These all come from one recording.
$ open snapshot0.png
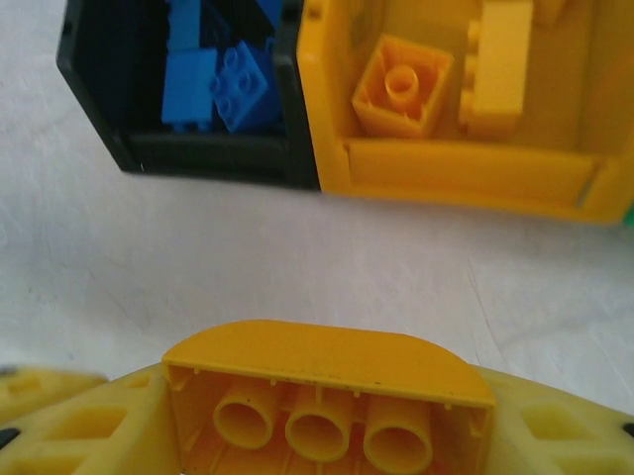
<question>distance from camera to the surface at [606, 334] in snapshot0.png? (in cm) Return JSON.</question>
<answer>{"value_cm": 17.0}</answer>
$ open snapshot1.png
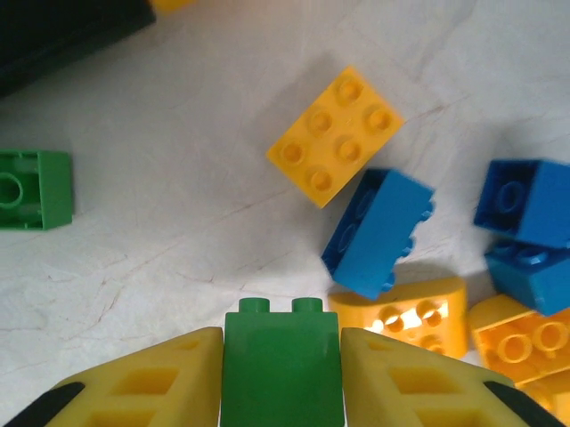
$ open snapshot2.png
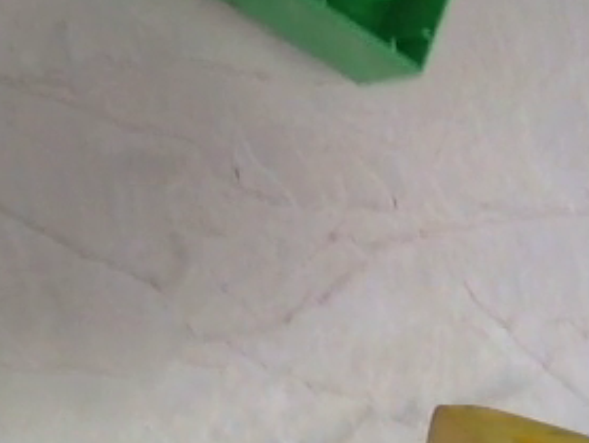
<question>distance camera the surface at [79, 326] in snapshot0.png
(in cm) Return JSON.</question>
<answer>{"value_cm": 26.2}</answer>
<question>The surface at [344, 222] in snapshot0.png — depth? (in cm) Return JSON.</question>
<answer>{"value_cm": 21.1}</answer>
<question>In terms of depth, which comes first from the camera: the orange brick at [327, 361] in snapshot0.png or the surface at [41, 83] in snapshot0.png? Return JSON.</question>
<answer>{"value": "orange brick at [327, 361] in snapshot0.png"}</answer>
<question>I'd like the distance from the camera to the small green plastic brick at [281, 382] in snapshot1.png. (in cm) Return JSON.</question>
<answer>{"value_cm": 8.5}</answer>
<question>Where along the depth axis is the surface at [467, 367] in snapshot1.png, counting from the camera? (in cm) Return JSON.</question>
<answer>{"value_cm": 6.7}</answer>
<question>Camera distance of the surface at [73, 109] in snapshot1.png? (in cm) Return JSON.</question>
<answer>{"value_cm": 15.1}</answer>
